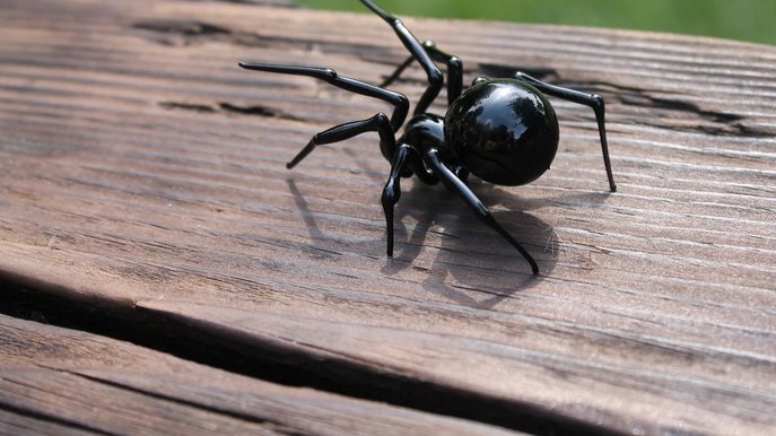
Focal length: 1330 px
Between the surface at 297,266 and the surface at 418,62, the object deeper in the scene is the surface at 418,62.
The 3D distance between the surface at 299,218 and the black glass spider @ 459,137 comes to three centimetres.
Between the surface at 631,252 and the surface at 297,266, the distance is five centimetres.
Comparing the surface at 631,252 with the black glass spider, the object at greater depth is the black glass spider.
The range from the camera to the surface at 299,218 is nineteen centimetres.
